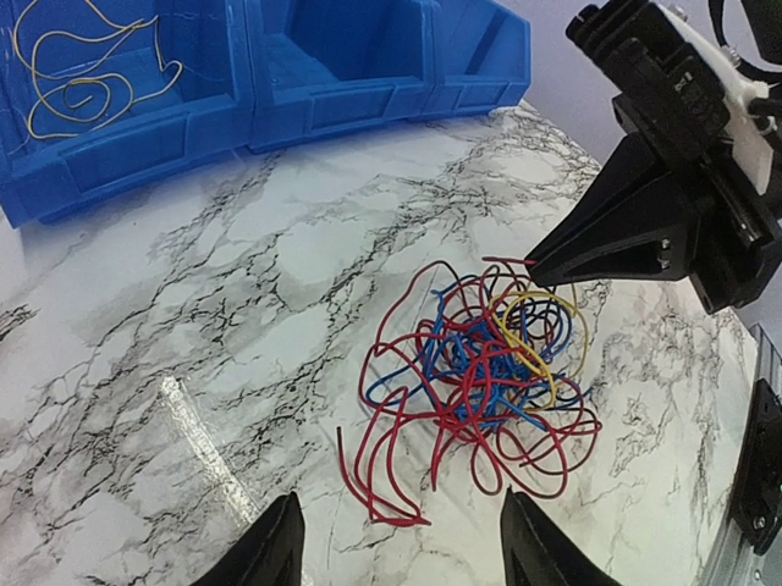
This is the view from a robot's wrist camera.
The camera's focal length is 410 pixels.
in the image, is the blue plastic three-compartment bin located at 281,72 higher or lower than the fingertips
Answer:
higher
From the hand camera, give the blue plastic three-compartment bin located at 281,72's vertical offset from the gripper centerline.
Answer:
14.2 cm up
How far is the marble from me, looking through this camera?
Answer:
18.8 cm
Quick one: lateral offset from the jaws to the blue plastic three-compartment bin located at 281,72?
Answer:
11.2 cm left
